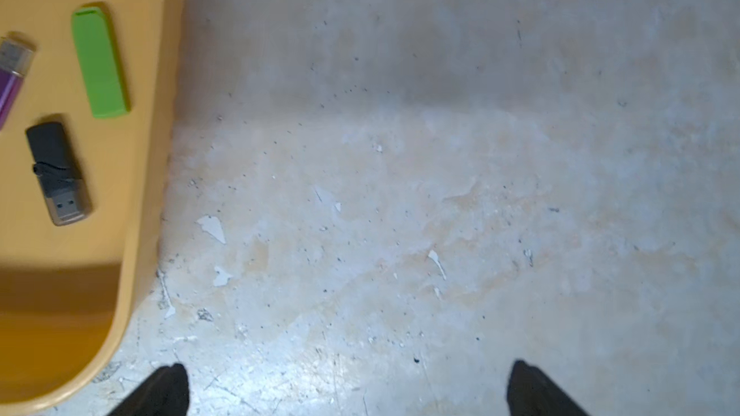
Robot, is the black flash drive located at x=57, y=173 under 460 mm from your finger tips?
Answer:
Yep.
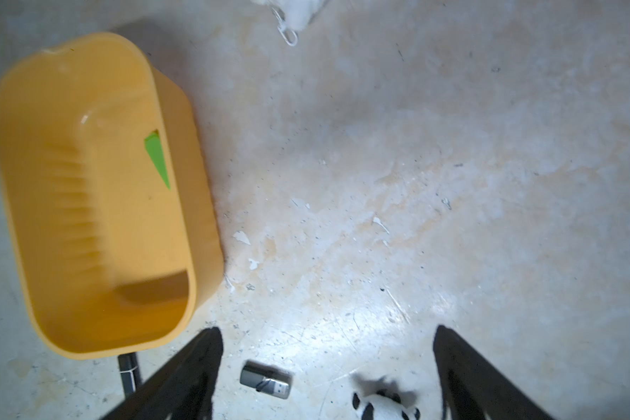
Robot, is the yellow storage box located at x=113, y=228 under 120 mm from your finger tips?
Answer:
Nope.
